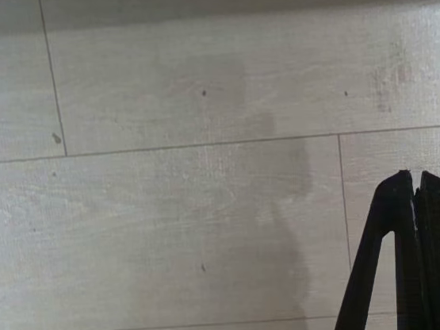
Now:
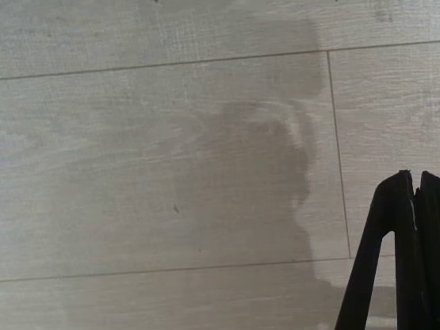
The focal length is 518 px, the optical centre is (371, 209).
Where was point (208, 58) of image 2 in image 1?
[242, 139]
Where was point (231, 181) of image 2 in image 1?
[253, 243]
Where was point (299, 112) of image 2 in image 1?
[313, 183]
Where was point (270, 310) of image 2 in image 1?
out of view
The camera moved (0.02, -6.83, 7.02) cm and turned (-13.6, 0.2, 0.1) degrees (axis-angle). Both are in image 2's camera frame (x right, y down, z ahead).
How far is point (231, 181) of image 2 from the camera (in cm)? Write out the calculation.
In image 1: (253, 243)
Lens distortion: small
Without the rotation = (253, 243) rotated by (13.6, -0.2, -0.1) degrees = (250, 119)
Shift in y = 119 - 181 = -62 px
Pixels from centre = 119 - 209 = -90 px
Depth = (focal length * move down - pixels from centre * move ahead) / shift = (518 * (-6.83) - (-90) * 7.02) / (-62) = (-3537.94 - (-631.8)) / (-62) = -2906.14 / (-62) = 46.9 cm
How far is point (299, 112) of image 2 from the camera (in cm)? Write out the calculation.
In image 1: (313, 183)
Lens distortion: small
Without the rotation = (313, 183) rotated by (13.6, -0.2, -0.1) degrees = (309, 56)
Shift in y = 56 - 112 = -56 px
Pixels from centre = 56 - 209 = -153 px
Depth = (focal length * move down - pixels from centre * move ahead) / shift = (518 * (-6.83) - (-153) * 7.02) / (-56) = (-3537.94 - (-1074.06)) / (-56) = -2463.88 / (-56) = 44.0 cm
